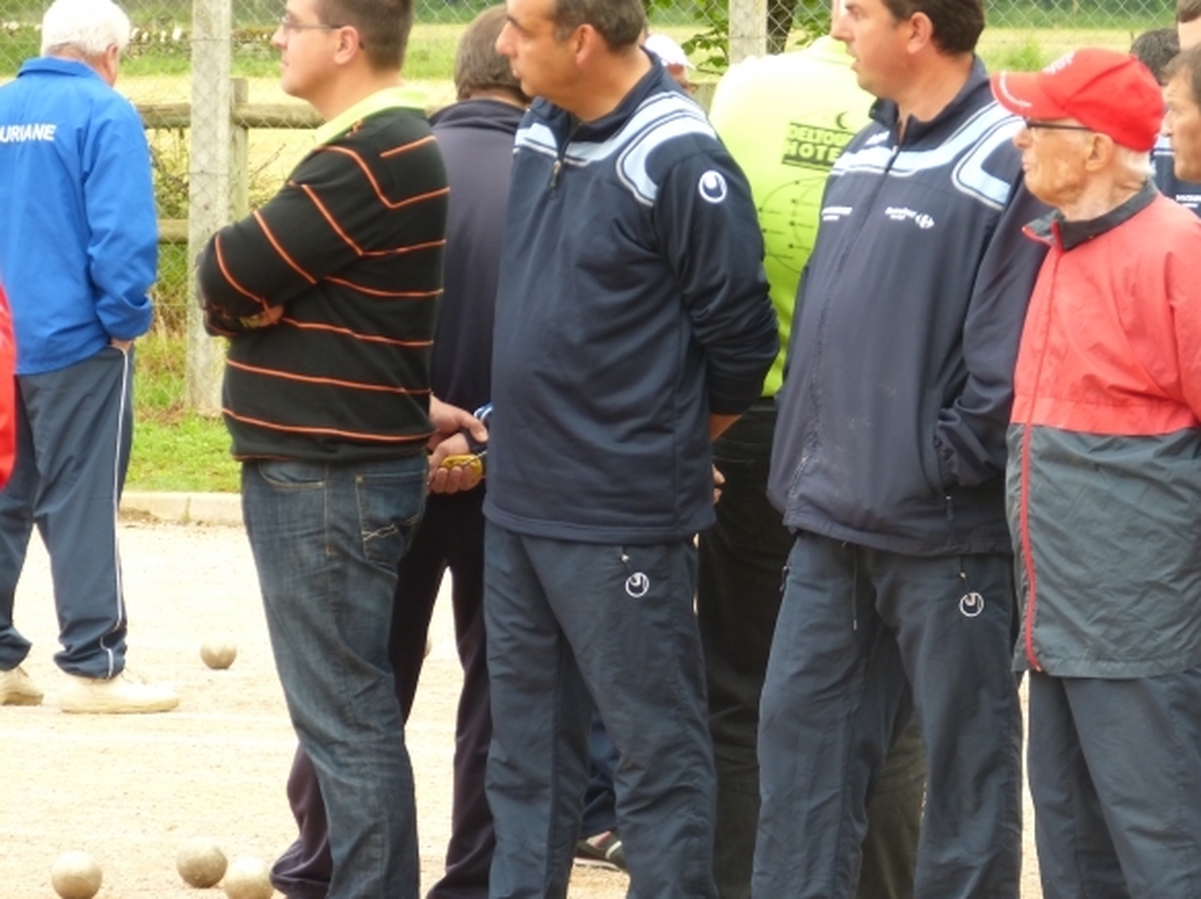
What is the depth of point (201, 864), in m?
18.304
